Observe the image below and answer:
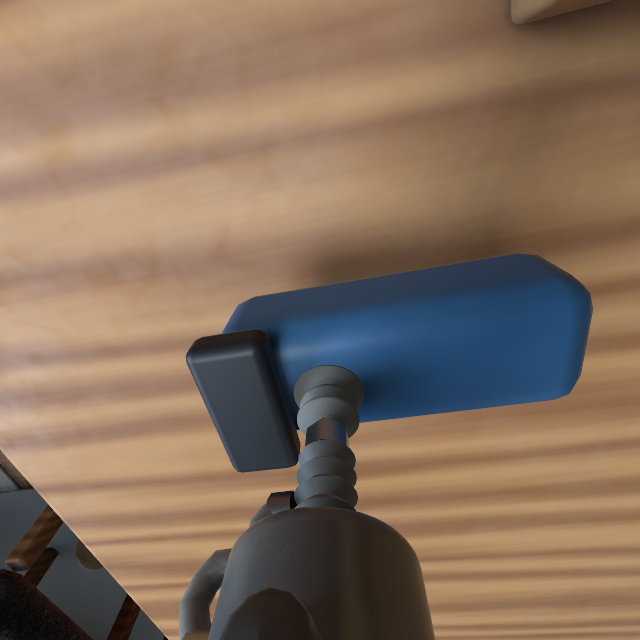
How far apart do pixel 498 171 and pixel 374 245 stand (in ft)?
0.254

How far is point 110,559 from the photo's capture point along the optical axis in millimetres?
392

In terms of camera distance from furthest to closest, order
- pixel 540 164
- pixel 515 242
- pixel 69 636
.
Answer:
pixel 69 636
pixel 515 242
pixel 540 164

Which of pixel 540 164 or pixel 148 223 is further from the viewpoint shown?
pixel 148 223

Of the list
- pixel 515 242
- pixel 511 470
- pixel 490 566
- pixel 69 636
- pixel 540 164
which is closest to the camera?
pixel 540 164

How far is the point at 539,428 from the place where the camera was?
27.7 centimetres

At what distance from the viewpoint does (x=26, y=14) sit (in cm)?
16.7

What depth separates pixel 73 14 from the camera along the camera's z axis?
6.56 inches

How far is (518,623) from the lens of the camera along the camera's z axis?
1.395ft

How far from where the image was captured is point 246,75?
0.575ft

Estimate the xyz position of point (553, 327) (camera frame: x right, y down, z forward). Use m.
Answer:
(0.072, 0.002, 0.108)

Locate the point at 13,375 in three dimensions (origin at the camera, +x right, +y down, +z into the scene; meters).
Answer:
(-0.240, 0.044, 0.272)

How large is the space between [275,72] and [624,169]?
193 mm

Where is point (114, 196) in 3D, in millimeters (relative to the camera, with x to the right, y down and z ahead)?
(-122, -73, 206)

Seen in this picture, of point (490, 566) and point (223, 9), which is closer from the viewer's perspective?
point (223, 9)

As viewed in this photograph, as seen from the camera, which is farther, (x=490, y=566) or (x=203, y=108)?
(x=490, y=566)

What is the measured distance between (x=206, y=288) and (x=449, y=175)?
6.44 inches

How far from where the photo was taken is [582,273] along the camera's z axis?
0.217m

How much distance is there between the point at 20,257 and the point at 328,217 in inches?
7.94

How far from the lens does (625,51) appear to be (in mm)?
165

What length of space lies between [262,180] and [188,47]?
2.71 inches

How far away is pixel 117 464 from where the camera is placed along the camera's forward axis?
31.7cm

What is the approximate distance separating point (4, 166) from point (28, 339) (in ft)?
0.399
